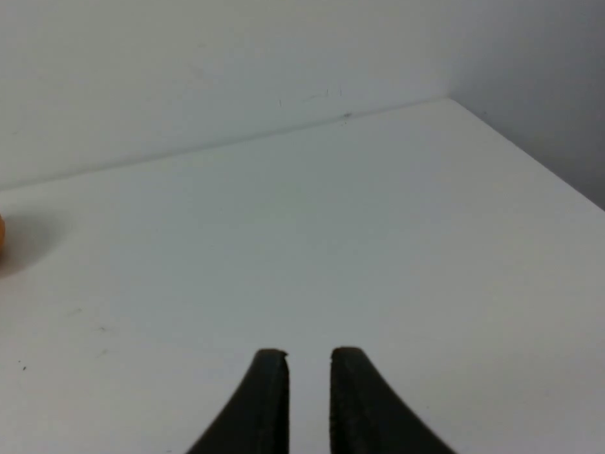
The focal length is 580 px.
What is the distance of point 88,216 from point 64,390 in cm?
20.2

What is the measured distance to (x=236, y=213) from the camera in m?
0.478

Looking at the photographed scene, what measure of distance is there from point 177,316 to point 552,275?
239 millimetres

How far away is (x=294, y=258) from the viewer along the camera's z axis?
16.39 inches

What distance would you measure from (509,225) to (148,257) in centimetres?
26.5

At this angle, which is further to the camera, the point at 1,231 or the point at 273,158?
the point at 273,158

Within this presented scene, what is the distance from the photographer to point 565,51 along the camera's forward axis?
625mm

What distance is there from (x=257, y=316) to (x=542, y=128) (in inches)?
18.02

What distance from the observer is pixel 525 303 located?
352 millimetres

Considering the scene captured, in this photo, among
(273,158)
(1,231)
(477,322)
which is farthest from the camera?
(273,158)

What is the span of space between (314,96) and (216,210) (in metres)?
0.178

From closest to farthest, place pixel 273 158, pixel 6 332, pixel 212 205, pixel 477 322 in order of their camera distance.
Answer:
pixel 477 322, pixel 6 332, pixel 212 205, pixel 273 158

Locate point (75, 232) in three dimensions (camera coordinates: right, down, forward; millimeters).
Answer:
(-188, 5, 481)

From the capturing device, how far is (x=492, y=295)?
361mm

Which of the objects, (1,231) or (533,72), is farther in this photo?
(533,72)

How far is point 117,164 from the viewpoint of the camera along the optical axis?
0.584 metres

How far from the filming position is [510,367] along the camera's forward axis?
313mm

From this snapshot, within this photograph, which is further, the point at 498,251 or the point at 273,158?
the point at 273,158

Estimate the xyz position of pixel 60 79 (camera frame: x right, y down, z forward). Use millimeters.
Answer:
(-218, -133, 527)

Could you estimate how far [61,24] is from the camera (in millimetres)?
504

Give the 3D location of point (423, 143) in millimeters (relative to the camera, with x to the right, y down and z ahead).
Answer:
(111, -76, 542)

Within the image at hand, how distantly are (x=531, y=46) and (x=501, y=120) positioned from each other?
0.266 ft

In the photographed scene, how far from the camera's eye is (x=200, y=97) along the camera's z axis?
0.566m
